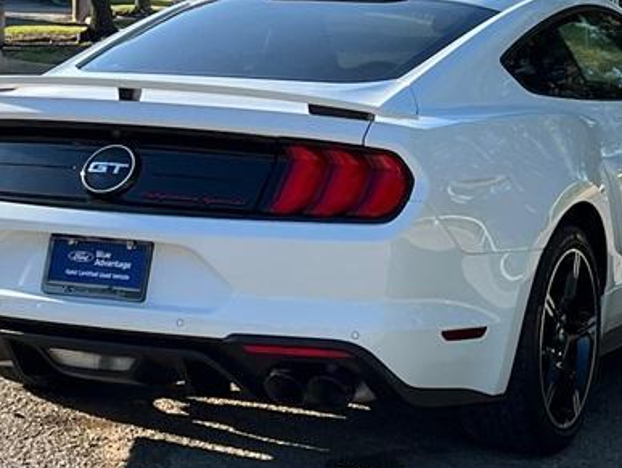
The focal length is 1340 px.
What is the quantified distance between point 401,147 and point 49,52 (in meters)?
18.5

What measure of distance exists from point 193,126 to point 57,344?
2.62 ft

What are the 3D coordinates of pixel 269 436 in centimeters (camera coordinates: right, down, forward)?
(-15, 72, 479)

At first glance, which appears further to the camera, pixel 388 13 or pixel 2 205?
pixel 388 13

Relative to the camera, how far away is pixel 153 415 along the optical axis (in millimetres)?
5024

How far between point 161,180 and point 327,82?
731mm

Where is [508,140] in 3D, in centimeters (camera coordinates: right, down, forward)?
(64, -30, 435)

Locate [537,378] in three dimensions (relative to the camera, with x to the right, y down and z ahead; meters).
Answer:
(0.75, 0.48, 4.43)

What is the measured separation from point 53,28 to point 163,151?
25.6 m

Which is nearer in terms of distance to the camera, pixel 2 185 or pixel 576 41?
pixel 2 185

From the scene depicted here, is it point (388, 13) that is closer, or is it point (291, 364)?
point (291, 364)

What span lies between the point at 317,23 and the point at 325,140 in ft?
4.02

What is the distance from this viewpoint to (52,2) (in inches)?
1758

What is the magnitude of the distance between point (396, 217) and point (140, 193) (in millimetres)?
788

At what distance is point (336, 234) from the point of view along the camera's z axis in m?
3.89

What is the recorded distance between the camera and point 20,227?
4199 millimetres

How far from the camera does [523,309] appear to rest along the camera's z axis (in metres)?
4.35

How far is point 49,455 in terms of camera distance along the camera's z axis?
457cm

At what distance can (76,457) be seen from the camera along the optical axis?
4.57m

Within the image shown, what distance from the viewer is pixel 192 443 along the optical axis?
4721 mm

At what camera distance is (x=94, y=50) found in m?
5.41
